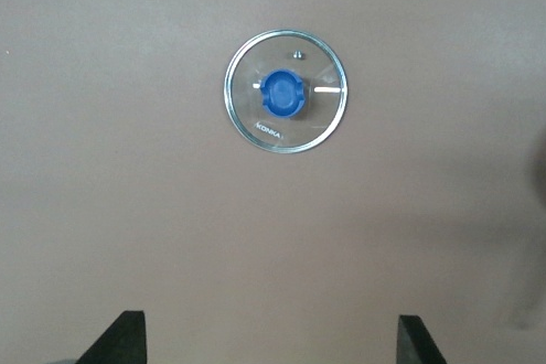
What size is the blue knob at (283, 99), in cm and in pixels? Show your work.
True size ≈ 6.2 cm
Edge pixels: (279, 69), (286, 117)
Size in pixels = √((286 - 279)² + (117 - 69)²) = 49 px
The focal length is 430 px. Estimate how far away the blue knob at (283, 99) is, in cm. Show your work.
Depth = focal length × true size / size in pixels = 430 × 6.2 / 49 = 54.4 cm
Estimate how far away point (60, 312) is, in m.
0.697
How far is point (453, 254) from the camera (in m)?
0.648
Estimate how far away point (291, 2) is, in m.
0.582
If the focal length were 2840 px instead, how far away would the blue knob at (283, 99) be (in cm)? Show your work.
Depth = focal length × true size / size in pixels = 2840 × 6.2 / 49 = 359.3 cm
